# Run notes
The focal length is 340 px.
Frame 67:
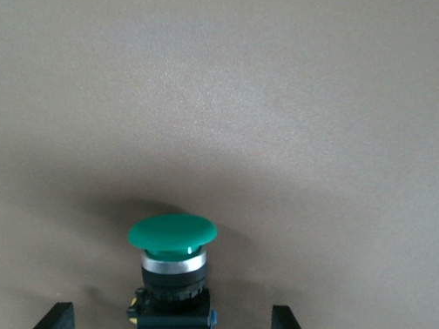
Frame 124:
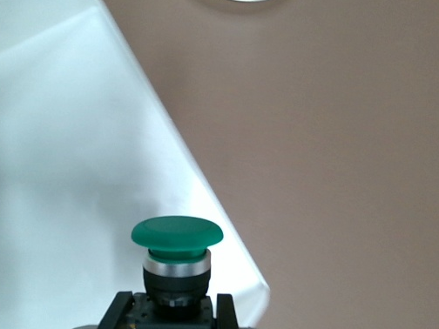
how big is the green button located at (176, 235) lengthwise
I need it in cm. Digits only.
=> 3.8
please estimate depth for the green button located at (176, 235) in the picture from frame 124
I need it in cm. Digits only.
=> 13.8
